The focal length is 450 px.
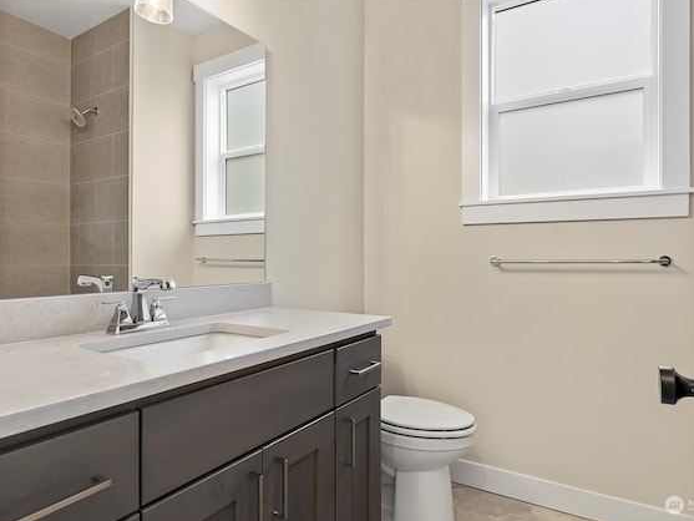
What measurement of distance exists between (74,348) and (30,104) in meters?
0.66

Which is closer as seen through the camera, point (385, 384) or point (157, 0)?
point (157, 0)

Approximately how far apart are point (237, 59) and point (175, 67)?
12.3 inches

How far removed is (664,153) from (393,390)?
5.24ft

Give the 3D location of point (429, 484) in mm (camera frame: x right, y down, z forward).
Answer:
(314, 852, 1707)

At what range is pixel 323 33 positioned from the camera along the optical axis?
226 centimetres

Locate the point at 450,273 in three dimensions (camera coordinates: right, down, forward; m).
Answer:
(0.50, 0.06, 2.16)

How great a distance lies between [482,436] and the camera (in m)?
2.09

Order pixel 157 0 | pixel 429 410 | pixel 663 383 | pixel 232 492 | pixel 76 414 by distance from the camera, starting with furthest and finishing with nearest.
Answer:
pixel 429 410 > pixel 157 0 > pixel 232 492 > pixel 76 414 > pixel 663 383

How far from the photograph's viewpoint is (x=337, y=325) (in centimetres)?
140

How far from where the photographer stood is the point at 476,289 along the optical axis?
2094 millimetres

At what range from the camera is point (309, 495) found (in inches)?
46.5

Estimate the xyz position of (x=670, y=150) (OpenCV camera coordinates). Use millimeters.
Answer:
(1223, -416, 1668)

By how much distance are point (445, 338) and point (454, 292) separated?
0.23m

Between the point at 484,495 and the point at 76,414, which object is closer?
the point at 76,414

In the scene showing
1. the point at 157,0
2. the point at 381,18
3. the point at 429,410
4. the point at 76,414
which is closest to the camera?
the point at 76,414

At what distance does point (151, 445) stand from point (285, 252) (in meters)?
1.31

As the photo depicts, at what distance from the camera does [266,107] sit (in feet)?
6.41

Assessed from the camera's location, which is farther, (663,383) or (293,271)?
(293,271)

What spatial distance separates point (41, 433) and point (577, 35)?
228cm

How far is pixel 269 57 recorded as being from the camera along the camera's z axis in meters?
1.97

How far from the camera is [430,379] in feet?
7.29

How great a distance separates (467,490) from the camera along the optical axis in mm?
2088
